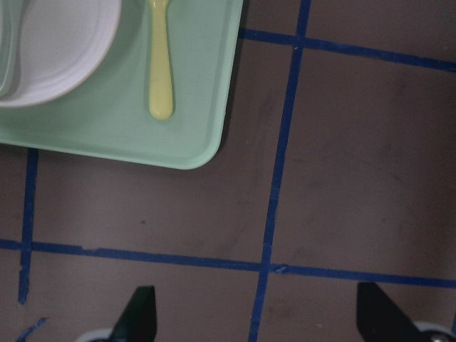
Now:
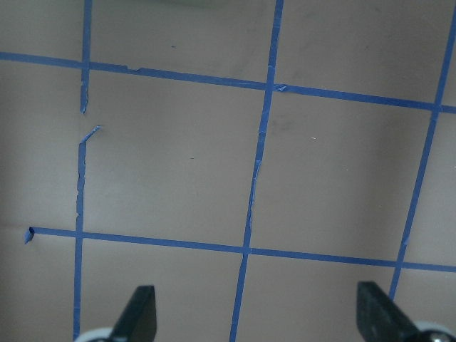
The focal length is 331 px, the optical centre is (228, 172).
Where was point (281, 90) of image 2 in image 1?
[280, 272]
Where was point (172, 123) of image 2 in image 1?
hidden
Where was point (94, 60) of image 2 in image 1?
[38, 240]
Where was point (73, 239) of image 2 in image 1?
out of view
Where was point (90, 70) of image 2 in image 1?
[33, 252]
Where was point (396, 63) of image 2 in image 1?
[419, 237]
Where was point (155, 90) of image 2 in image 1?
[118, 274]
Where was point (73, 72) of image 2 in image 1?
[10, 254]
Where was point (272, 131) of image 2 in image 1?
[268, 319]
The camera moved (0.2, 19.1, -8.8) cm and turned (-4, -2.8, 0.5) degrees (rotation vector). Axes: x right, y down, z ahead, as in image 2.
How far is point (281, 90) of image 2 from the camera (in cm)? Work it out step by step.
In image 1: (280, 272)
Lens distortion: small
Without the rotation = (280, 272) rotated by (4, 2.8, -0.5) degrees = (296, 248)
Disparity in y = 248 − 90 = 158 px
Pixels from centre = 248 − 172 = 76 px
Depth = (focal length × move down − pixels from centre × move ahead) / disparity = (331 × 19.1 − 76 × (-8.8)) / 158 = (6322.1 − (-668.8)) / 158 = 6990.9 / 158 = 44.2 cm
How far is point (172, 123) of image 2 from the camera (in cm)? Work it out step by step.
In image 1: hidden, so can't triangulate
Depth by eye ≈ 45.1 cm
